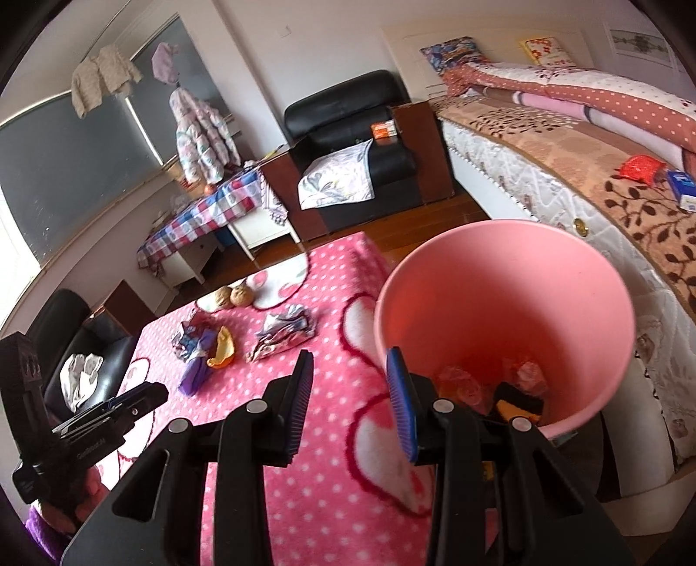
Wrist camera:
Query: Identify whichever of the surface at (168, 92) and the pink bin at (500, 304) lies farther from the camera. Reply in plain English.
Result: The surface at (168, 92).
Query: delta depth the surface at (247, 168) vs the surface at (412, 285) in centimeters? No need to be exact. Reply in plain English.
Result: by 114 cm
Query: Are the camera and the crumpled wrapper at (285, 330) separated by more than 50 cm?
Result: no
